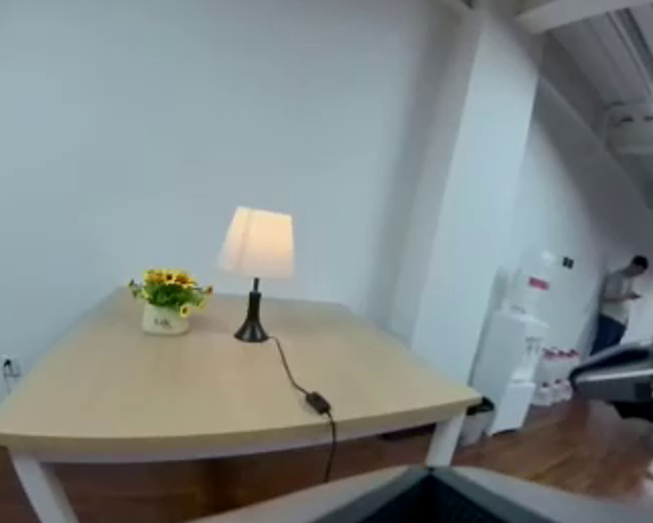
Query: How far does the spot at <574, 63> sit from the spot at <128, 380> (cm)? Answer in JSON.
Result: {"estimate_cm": 334.5}
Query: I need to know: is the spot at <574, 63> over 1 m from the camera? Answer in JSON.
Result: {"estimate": true}
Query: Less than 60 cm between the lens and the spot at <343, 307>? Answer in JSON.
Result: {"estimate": false}
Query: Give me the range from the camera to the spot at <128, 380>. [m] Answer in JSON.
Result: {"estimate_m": 0.505}
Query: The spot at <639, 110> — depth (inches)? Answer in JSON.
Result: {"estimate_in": 72.1}
